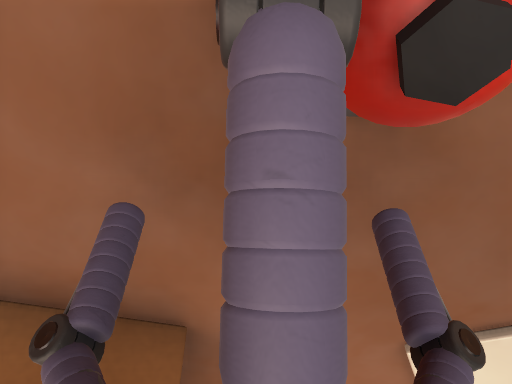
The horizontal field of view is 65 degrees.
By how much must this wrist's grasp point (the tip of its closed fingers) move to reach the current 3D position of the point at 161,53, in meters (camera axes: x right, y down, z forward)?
(-0.033, -0.034, 0.001)

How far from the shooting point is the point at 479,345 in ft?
0.376

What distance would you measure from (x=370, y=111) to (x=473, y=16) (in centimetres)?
2.8

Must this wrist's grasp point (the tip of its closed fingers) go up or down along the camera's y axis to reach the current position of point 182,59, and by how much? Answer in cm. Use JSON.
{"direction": "up", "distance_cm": 3.3}

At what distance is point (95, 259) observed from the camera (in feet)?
0.416

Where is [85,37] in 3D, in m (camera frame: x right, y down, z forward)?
(-0.054, -0.049, 0.128)

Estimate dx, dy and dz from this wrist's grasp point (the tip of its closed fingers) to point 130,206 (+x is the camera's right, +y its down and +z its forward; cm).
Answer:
(-4.7, 1.6, 1.3)

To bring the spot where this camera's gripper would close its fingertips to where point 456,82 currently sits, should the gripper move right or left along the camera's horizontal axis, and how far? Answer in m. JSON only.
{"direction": "right", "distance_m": 0.035}

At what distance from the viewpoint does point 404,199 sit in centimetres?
17.9

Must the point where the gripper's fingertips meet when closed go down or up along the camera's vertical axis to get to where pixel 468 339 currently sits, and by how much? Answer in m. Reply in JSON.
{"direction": "down", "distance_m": 0.053}

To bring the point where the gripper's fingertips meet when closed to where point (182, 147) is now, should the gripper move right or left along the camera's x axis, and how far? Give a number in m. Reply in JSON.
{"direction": "left", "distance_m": 0.031}

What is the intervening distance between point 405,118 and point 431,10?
0.085 feet

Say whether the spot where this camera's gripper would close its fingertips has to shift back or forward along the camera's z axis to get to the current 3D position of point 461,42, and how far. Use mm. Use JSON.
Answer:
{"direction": "back", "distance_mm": 61}

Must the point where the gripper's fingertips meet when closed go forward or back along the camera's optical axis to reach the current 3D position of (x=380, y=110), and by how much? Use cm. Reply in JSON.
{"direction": "back", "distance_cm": 4.1}

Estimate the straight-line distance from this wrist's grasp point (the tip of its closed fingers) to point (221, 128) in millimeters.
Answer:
29

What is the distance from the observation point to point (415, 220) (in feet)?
0.618

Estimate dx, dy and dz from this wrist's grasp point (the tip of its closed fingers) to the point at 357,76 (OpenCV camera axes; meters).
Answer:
(0.019, -0.013, -0.048)

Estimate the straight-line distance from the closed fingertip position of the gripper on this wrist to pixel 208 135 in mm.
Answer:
33

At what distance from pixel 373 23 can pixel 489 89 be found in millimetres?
30

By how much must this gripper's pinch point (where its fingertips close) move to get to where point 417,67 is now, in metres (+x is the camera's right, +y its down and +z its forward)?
(0.028, -0.012, -0.057)
